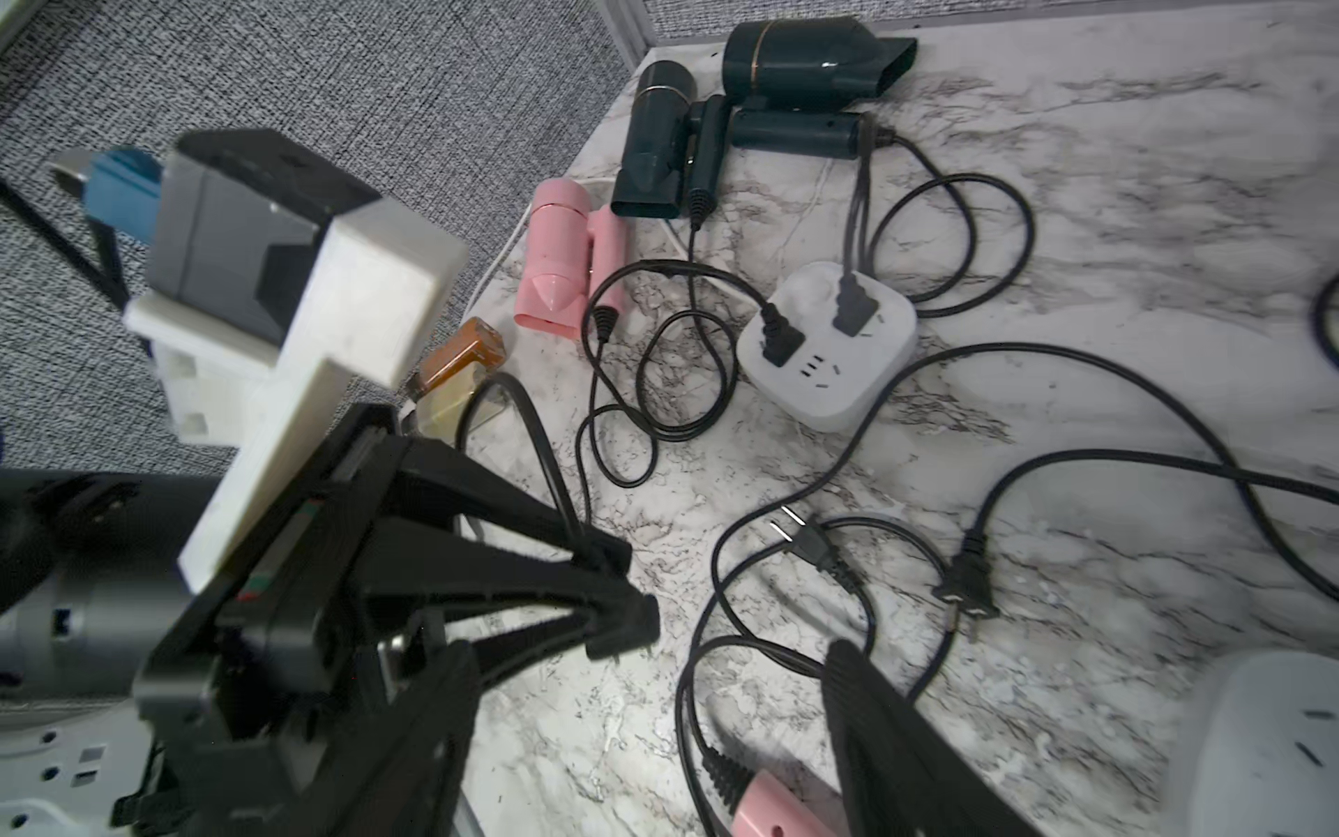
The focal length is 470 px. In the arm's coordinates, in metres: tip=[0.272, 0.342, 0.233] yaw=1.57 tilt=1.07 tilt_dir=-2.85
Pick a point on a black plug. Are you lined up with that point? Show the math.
Black plug: at (964, 588)
Going straight down, the gripper lands at: (835, 697)
Error right in the picture ≈ 0.076 m
Error up in the picture ≈ 0.044 m
Picture right, in the arm's axes = (cos(yaw), sin(yaw)) = (cos(1.57), sin(1.57)) = (0.001, 1.000)
Picture up, in the arm's axes = (-sin(yaw), cos(yaw)) = (-1.000, 0.001)
Move = error right * picture right + error up * picture up = 0.076 * (0.001, 1.000) + 0.044 * (-1.000, 0.001) = (-0.044, 0.076) m
Goal = tip + move = (0.272, 0.342) + (-0.044, 0.076) = (0.228, 0.418) m
Length of the move = sqrt((-0.044)^2 + 0.076^2) = 0.088 m
Lined up (within 0.02 m)? 0.088 >= 0.02, so no
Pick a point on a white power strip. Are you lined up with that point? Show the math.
White power strip: at (830, 381)
Going straight down, the gripper lands at: (835, 697)
Error right in the picture ≈ 0.033 m
Error up in the picture ≈ 0.167 m
Picture right, in the arm's axes = (cos(yaw), sin(yaw)) = (cos(1.57), sin(1.57)) = (0.001, 1.000)
Picture up, in the arm's axes = (-sin(yaw), cos(yaw)) = (-1.000, 0.001)
Move = error right * picture right + error up * picture up = 0.033 * (0.001, 1.000) + 0.167 * (-1.000, 0.001) = (-0.167, 0.033) m
Goal = tip + move = (0.272, 0.342) + (-0.167, 0.033) = (0.105, 0.375) m
Length of the move = sqrt((-0.167)^2 + 0.033^2) = 0.170 m
Lined up (within 0.02 m)? 0.170 >= 0.02, so no
